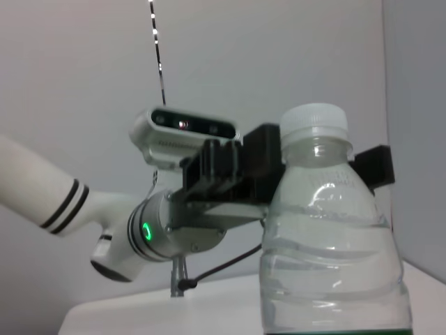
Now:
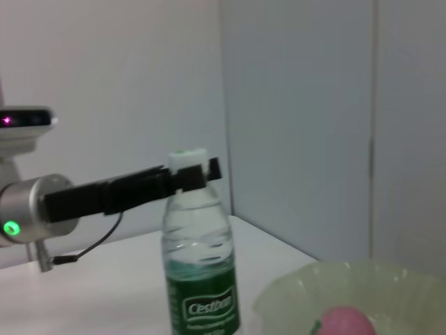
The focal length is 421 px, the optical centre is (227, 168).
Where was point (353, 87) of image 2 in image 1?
out of view
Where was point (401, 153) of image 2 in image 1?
out of view
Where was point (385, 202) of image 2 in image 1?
out of view
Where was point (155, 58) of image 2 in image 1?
[311, 87]
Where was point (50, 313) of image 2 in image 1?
out of view
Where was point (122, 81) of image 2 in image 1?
[278, 111]
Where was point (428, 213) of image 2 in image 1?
out of view
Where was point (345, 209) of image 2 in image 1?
out of view
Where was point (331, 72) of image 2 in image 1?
out of view
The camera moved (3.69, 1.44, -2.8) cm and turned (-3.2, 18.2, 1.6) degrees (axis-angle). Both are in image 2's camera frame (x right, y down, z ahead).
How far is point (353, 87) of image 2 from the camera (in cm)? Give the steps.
Same point in image 1: out of view, so can't triangulate
Depth ≈ 53.8 cm
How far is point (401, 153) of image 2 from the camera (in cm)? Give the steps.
Same point in image 1: out of view, so can't triangulate
Depth ≈ 49.1 cm
